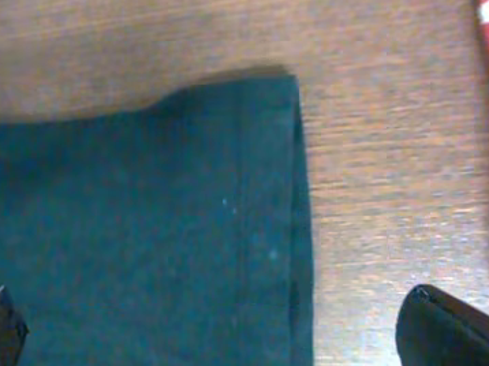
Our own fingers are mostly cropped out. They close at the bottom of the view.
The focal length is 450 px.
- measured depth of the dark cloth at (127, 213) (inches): 8.6
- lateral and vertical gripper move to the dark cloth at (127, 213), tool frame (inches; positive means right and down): -1.6, 1.1
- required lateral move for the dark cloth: left
